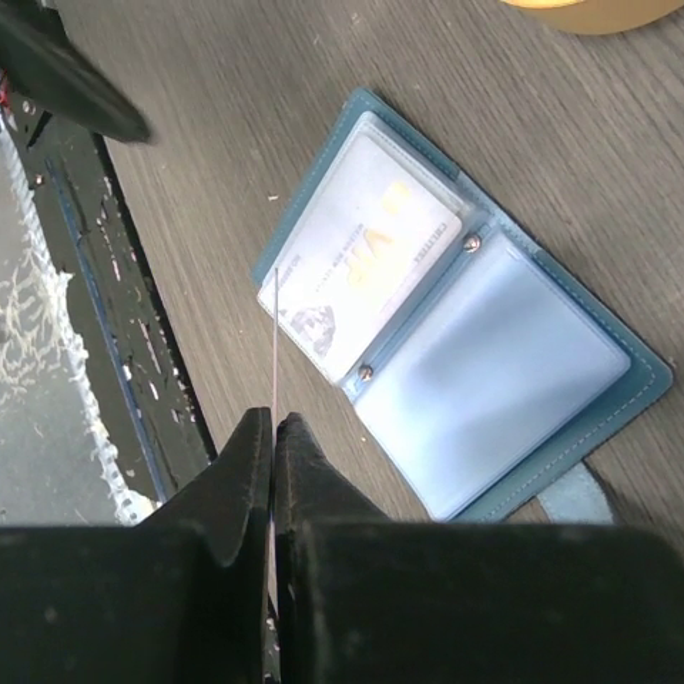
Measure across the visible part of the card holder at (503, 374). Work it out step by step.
Real size ~ 9.7 cm
Opposite edges: (354, 405), (521, 229)
Apparent size = sqrt((521 - 354)**2 + (405 - 229)**2) = 243 px
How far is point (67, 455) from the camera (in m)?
0.497
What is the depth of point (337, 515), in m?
0.084
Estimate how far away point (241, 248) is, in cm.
32.1
